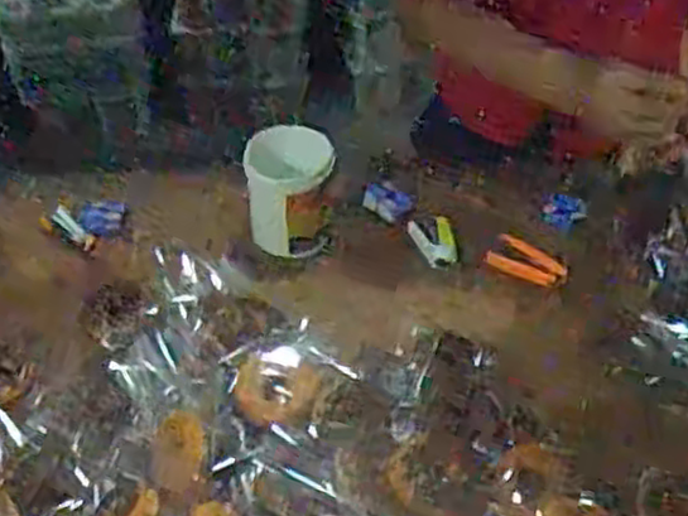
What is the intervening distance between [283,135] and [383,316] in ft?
0.809

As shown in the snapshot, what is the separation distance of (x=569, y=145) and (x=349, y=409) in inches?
16.95

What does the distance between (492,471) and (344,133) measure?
1.533ft

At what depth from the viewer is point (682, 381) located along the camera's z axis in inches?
38.48

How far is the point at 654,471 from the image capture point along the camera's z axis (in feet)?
2.945

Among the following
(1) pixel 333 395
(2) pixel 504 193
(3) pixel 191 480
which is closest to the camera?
(3) pixel 191 480

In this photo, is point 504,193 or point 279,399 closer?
point 279,399

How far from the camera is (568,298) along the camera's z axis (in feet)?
3.582

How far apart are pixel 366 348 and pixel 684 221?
41.1cm

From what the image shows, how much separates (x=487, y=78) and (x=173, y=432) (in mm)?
607

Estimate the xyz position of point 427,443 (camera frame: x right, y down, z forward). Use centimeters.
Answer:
(8.2, 18.6, 89.9)

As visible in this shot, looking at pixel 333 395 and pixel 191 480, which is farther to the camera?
pixel 333 395

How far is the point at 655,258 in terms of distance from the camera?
1.111m

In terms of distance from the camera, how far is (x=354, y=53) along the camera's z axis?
114.9 centimetres

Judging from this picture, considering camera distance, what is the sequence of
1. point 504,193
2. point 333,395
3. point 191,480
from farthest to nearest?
point 504,193
point 333,395
point 191,480

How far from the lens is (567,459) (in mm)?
899

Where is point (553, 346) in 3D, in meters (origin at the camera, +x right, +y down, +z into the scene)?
(0.233, 0.102, 1.033)

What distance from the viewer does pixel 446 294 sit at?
1094mm

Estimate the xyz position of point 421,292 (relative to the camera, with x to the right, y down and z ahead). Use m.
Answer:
(0.089, 0.044, 1.084)

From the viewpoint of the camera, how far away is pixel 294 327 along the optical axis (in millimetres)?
999

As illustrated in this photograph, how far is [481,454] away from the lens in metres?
0.891

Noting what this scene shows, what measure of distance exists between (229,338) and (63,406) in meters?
0.186
